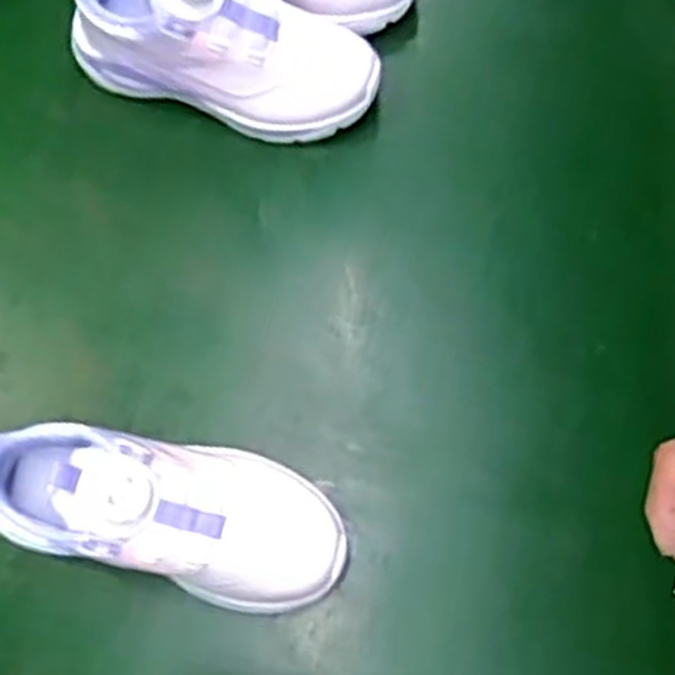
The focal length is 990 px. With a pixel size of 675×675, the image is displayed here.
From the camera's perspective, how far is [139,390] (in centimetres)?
66.8

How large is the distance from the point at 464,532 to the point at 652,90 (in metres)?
0.350

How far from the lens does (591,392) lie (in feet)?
2.102

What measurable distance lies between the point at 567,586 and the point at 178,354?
0.964 ft

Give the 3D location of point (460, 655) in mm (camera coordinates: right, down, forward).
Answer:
(76, 194, 606)

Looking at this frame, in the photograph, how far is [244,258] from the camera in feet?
2.265

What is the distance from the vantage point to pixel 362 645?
0.611m

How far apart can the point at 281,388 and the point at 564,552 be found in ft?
0.693

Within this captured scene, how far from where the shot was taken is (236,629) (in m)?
0.620

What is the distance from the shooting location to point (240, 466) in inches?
24.02

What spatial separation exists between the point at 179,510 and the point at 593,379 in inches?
10.90

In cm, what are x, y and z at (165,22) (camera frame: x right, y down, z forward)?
(-11.0, -20.2, 63.5)

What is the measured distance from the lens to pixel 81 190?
0.718 meters

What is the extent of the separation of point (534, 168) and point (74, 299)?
33.3cm

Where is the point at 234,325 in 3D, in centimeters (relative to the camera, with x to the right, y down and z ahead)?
(-6.9, -0.8, 67.4)

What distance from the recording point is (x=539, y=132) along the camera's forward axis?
2.326 ft

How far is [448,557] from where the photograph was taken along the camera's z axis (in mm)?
624

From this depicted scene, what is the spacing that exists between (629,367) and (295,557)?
25.0 cm
